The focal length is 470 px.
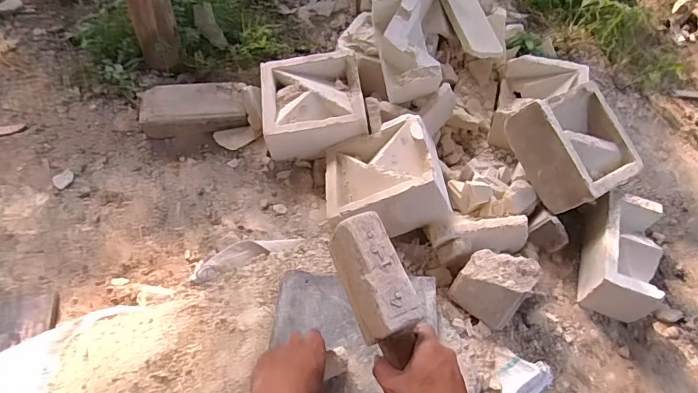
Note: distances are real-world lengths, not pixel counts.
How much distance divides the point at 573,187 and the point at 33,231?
962 mm

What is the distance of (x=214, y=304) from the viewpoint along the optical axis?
750mm

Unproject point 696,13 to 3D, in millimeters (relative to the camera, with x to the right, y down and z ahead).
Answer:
(1283, -676, 1658)

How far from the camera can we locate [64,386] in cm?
69.5

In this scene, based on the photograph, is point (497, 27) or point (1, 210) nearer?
point (1, 210)

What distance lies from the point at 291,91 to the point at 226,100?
0.138 m

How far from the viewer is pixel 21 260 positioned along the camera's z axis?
841 millimetres

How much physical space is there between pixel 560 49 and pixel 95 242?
1.149m

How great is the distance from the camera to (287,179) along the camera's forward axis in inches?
37.26

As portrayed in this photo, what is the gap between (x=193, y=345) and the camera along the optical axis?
701 mm

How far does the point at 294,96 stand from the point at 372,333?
0.578 meters

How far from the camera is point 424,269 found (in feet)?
2.698

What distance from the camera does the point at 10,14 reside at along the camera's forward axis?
129.6cm

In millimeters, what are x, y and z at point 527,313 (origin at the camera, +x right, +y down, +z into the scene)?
(306, 199, 775)

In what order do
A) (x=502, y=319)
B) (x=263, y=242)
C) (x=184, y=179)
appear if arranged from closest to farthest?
(x=502, y=319) → (x=263, y=242) → (x=184, y=179)

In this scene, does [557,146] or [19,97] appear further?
[19,97]

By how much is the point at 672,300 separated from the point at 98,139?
1149 millimetres

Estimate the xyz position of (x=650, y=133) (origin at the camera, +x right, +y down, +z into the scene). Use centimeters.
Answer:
(69.4, -14.5, 103.6)

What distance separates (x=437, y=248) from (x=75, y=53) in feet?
3.342

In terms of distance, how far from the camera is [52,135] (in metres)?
1.025

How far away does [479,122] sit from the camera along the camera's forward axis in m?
1.042

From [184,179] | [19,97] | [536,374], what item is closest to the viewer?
[536,374]

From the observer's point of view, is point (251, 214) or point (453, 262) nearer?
point (453, 262)
